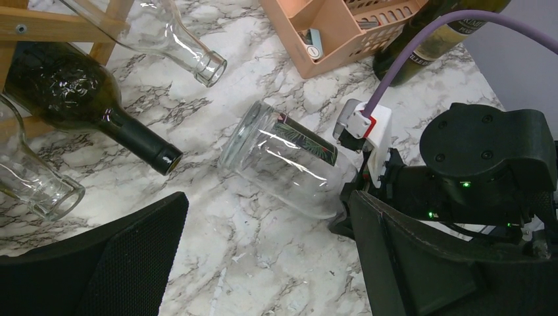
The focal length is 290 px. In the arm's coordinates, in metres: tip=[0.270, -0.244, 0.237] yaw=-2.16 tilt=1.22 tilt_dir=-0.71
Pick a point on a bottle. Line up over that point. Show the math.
Bottle: at (62, 87)
Where the gripper would land: (220, 232)
Offset right in the picture ≈ -0.152 m
Offset up in the picture ≈ 0.108 m
Picture right, in the arm's axes = (cos(yaw), sin(yaw)) = (cos(-2.16), sin(-2.16)) = (-0.556, -0.831)
Picture up, in the arm's axes = (-sin(yaw), cos(yaw)) = (0.831, -0.556)
Move = offset right × picture right + offset up × picture up = -0.152 × (-0.556, -0.831) + 0.108 × (0.831, -0.556) = (0.174, 0.066) m
Goal = tip + move = (0.270, -0.244) + (0.174, 0.066) = (0.444, -0.178) m
Distance to move = √(0.174² + 0.066²) = 0.186 m
Lined up to begin with (within 0.02 m)? 0.186 ≥ 0.02, so no
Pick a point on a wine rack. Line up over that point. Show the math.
Wine rack: at (29, 26)
Where the gripper would land: (220, 232)
Offset right in the picture ≈ -0.159 m
Offset up in the picture ≈ 0.127 m
Picture right, in the arm's axes = (cos(yaw), sin(yaw)) = (cos(-2.16), sin(-2.16)) = (-0.556, -0.831)
Picture up, in the arm's axes = (-sin(yaw), cos(yaw)) = (0.831, -0.556)
Move = offset right × picture right + offset up × picture up = -0.159 × (-0.556, -0.831) + 0.127 × (0.831, -0.556) = (0.194, 0.062) m
Goal = tip + move = (0.270, -0.244) + (0.194, 0.062) = (0.464, -0.182) m
Distance to move = √(0.194² + 0.062²) = 0.204 m
Lined up to begin with (within 0.02 m)? 0.204 ≥ 0.02, so no
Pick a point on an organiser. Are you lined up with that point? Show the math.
Organiser: at (351, 43)
Where the gripper would land: (220, 232)
Offset right in the picture ≈ 0.160 m
Offset up in the picture ≈ 0.260 m
Picture right, in the arm's axes = (cos(yaw), sin(yaw)) = (cos(-2.16), sin(-2.16)) = (-0.556, -0.831)
Picture up, in the arm's axes = (-sin(yaw), cos(yaw)) = (0.831, -0.556)
Move = offset right × picture right + offset up × picture up = 0.160 × (-0.556, -0.831) + 0.260 × (0.831, -0.556) = (0.127, -0.278) m
Goal = tip + move = (0.270, -0.244) + (0.127, -0.278) = (0.397, -0.522) m
Distance to move = √(0.127² + (-0.278)²) = 0.306 m
Lined up (within 0.02 m)? 0.306 ≥ 0.02, so no
